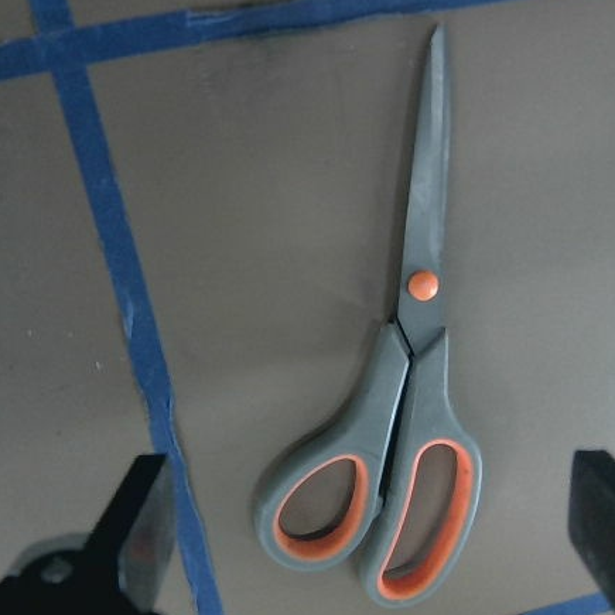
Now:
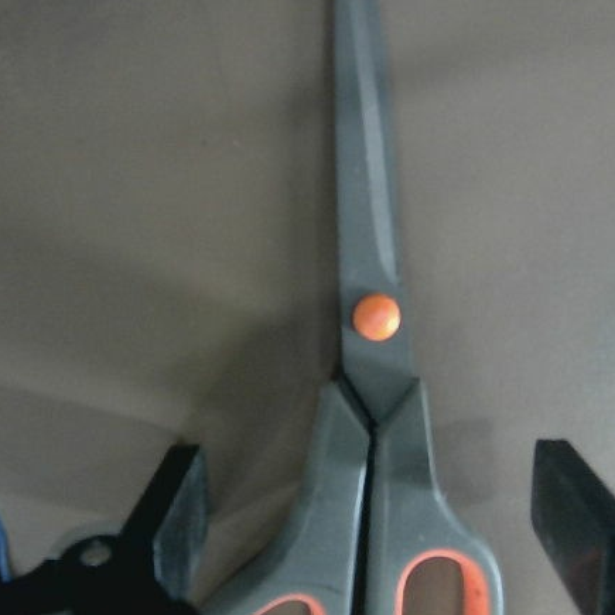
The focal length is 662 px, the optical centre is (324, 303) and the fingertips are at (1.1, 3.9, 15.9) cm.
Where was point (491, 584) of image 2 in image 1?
[475, 467]
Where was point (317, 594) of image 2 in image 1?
[363, 457]
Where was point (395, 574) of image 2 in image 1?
[414, 451]
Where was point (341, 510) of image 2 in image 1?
[385, 405]
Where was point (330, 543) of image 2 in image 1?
[375, 426]
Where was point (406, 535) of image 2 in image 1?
[424, 426]
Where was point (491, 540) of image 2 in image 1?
[478, 439]
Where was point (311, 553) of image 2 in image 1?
[361, 431]
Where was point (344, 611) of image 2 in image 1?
[379, 469]
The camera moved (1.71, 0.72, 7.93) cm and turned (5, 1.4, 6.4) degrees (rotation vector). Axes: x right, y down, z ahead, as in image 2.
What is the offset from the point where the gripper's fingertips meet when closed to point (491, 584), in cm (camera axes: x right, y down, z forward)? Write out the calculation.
Match in image 1: (475, 467)
Lens distortion: small
Corrected for the turn = (475, 467) rotated by (-5, -1.4, -6.4) degrees = (483, 511)
Disparity in y = 511 - 584 = -73 px
Pixels from centre = 511 - 303 = 208 px
Depth = (focal length * move down - pixels from centre * move ahead) / disparity = (662 * 0.72 - 208 * 7.93) / (-73) = (476.64 - 1649.44) / (-73) = -1172.8 / (-73) = 16.1 cm
Right of the camera = (x - centre x) * depth / focal length = (491 - 324) * 16.1 / 662 = 4.1 cm
Down from the camera = (y - centre y) * depth / focal length = (584 - 303) * 16.1 / 662 = 6.8 cm
Offset = (right, down, depth) - fingertips = (4.1, 6.8, 16.1) - (1.1, 3.9, 15.9) = (3.0, 2.9, 0.2) cm
Would closing now pinch that exact spot? no
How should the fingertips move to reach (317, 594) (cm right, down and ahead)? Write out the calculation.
Match in image 1: (363, 457)
Lens distortion: small
Corrected for the turn = (363, 457) rotated by (-5, -1.4, -6.4) degrees = (368, 514)
Disparity in y = 514 - 594 = -80 px
Pixels from centre = 514 - 303 = 211 px
Depth = (focal length * move down - pixels from centre * move ahead) / disparity = (662 * 0.72 - 211 * 7.93) / (-80) = (476.64 - 1673.23) / (-80) = -1196.59 / (-80) = 15.0 cm
Right of the camera = (x - centre x) * depth / focal length = (317 - 324) * 15.0 / 662 = -0.2 cm
Down from the camera = (y - centre y) * depth / focal length = (594 - 303) * 15.0 / 662 = 6.6 cm
Offset = (right, down, depth) - fingertips = (-0.2, 6.6, 15.0) - (1.1, 3.9, 15.9) = (-1.3, 2.7, -0.9) cm
Would closing now pinch that exact spot? no
